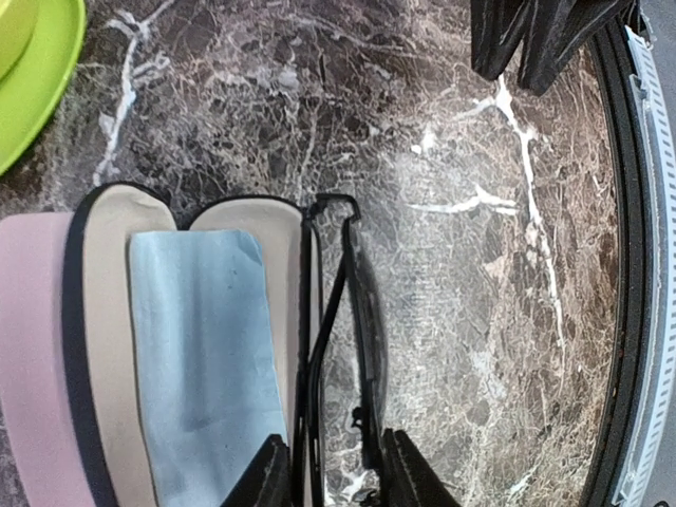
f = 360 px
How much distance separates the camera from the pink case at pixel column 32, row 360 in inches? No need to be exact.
Maybe 4 inches.

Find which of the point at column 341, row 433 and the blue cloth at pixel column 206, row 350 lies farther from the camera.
The point at column 341, row 433 is farther.

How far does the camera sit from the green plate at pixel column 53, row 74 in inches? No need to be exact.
5 inches or so.

